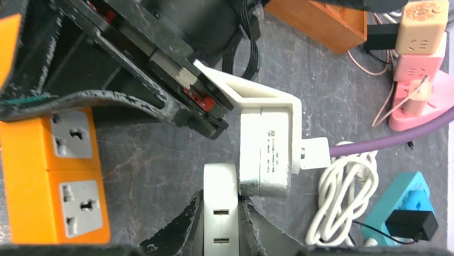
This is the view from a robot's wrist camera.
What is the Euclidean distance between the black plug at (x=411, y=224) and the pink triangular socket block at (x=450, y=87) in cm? 24.9 centimeters
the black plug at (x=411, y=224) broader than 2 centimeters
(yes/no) Yes
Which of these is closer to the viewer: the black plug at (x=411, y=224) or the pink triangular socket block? The black plug is in front.
